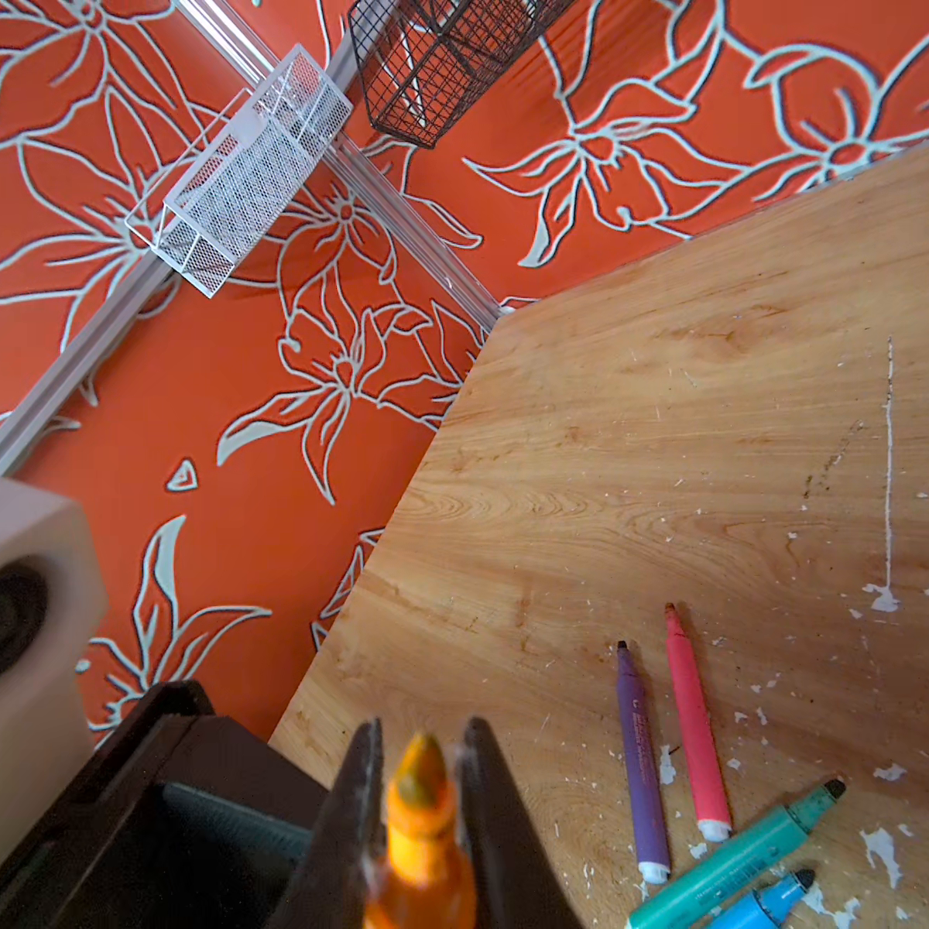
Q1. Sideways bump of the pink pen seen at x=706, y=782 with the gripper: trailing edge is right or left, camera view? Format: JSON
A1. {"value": "left"}

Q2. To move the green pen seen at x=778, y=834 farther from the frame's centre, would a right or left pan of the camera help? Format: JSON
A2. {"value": "left"}

